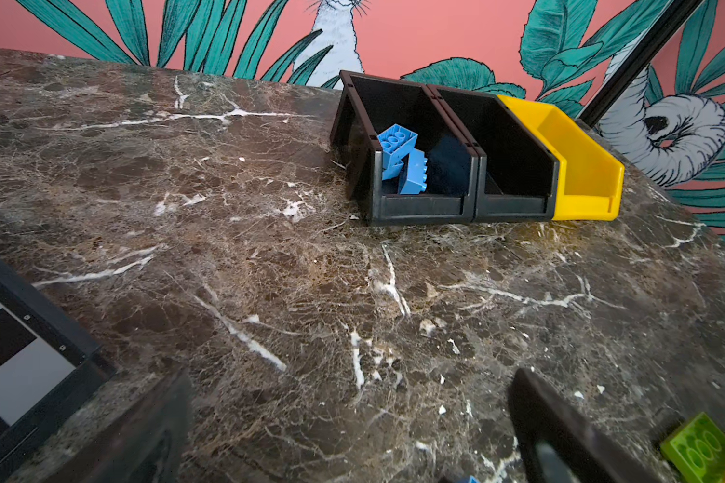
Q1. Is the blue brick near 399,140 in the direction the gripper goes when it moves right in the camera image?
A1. yes

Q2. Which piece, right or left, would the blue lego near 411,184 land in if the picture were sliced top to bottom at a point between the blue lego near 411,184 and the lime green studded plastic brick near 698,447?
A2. left

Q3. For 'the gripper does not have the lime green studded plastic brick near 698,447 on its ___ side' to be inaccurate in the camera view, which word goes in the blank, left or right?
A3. right

